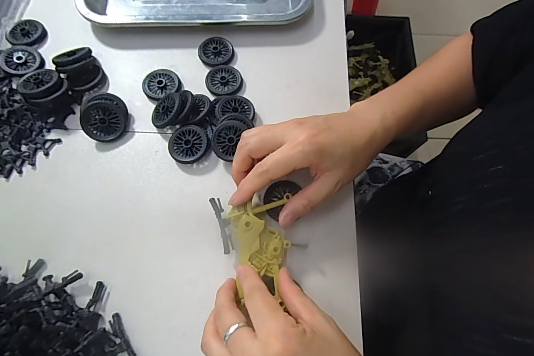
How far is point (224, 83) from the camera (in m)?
0.31
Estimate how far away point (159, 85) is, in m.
0.31
